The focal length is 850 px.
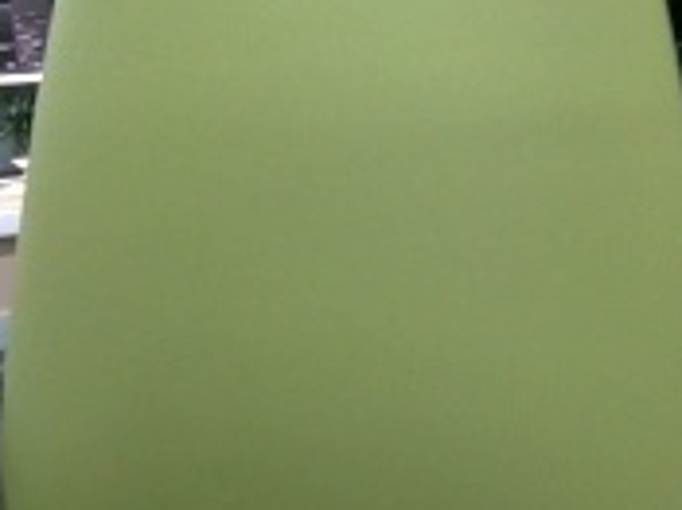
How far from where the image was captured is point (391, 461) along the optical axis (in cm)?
5.9

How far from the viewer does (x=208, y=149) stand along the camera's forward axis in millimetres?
61

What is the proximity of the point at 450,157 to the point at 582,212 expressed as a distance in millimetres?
10

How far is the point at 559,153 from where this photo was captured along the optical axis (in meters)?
0.06

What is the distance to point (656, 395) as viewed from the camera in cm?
6.4

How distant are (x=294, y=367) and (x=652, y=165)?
0.03 meters

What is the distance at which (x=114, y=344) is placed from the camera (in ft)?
0.20

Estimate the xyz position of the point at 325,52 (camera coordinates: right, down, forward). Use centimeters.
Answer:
(-0.1, -1.4, 6.1)

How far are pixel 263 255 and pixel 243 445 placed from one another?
1.4 centimetres

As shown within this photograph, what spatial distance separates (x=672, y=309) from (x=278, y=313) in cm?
2.9

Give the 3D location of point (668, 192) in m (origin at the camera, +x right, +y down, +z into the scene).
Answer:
(0.024, -0.005, 0.065)

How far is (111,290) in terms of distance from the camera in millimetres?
62

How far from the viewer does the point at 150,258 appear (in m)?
0.06

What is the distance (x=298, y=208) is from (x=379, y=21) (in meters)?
0.01

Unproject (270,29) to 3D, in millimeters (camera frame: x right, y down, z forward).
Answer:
(-5, -16, 61)

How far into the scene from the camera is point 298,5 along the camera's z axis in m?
0.06

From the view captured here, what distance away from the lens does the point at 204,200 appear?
0.06 metres
